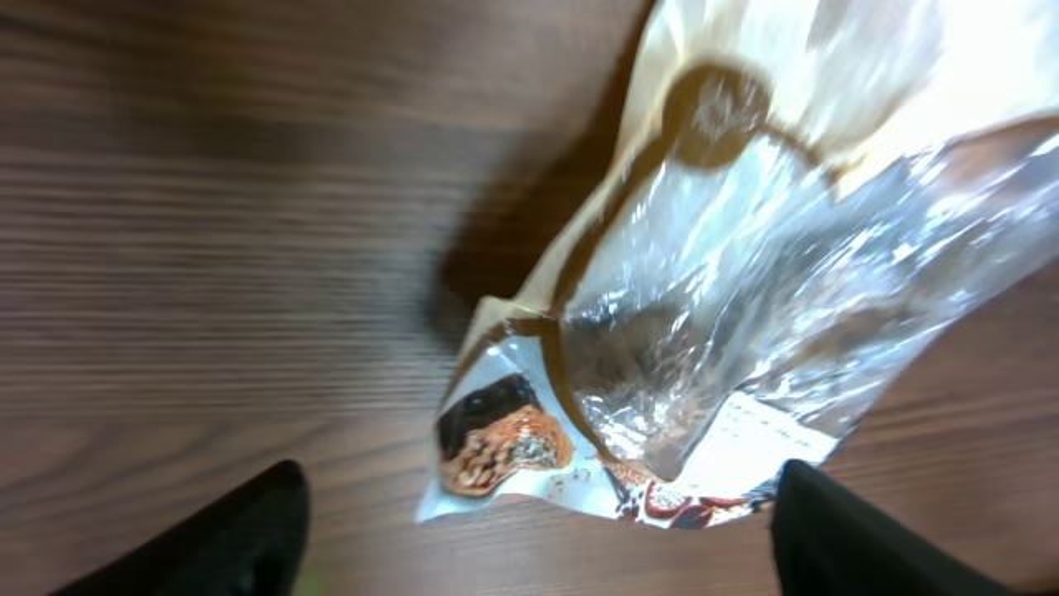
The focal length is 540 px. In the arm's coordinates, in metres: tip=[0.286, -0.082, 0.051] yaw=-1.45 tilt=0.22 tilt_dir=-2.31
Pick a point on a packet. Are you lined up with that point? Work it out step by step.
Packet: pixel (821, 206)
Spot straight below the gripper: (503, 344)
Error right in the image ~ 0.078 m
Error up in the image ~ 0.027 m
Image right, in the arm's axes = (cos(yaw), sin(yaw)) = (cos(-1.45), sin(-1.45)) = (0.121, -0.993)
Image up, in the arm's axes = (-sin(yaw), cos(yaw)) = (0.993, 0.121)
Move = error right * image right + error up * image up = 0.078 * (0.121, -0.993) + 0.027 * (0.993, 0.121) = (0.036, -0.074) m
Target = tip + move = (0.286, -0.082) + (0.036, -0.074) = (0.322, -0.156) m
Length of the move = sqrt(0.036**2 + (-0.074)**2) = 0.082 m
Lined up (within 0.02 m)? 0.082 >= 0.02, so no
